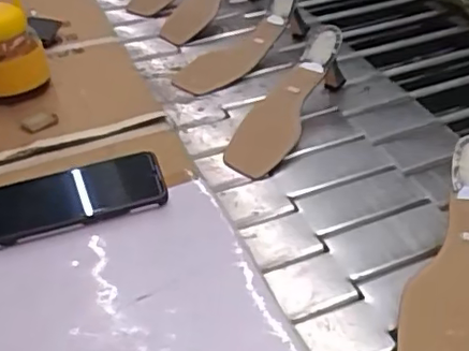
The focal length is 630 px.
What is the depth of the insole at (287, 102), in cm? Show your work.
Opposite edges: (340, 32), (235, 172)
Physical size ≈ 20.6 cm
Apparent size = sqrt((340 - 235)^2 + (172 - 32)^2) = 175 px
Depth = focal length * physical size / apparent size = 630 * 20.6 / 175 = 74.2 cm
